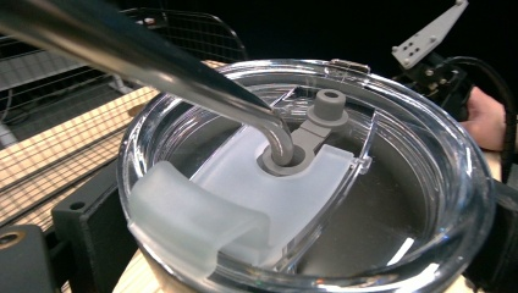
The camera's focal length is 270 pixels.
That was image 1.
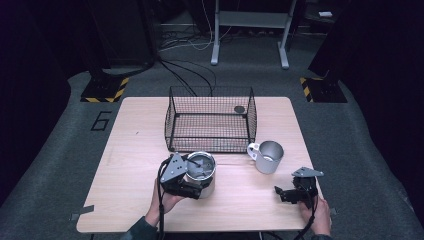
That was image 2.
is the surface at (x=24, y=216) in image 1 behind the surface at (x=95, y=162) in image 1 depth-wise no
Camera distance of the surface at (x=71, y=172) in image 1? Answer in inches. approximately 13.7 inches
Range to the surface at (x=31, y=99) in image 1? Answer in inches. approximately 74.1 inches
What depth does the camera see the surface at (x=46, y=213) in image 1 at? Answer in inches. approximately 11.7 inches
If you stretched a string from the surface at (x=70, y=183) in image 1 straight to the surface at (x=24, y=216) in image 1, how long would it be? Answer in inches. approximately 2.2 inches
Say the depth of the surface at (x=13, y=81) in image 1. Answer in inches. approximately 64.3 inches
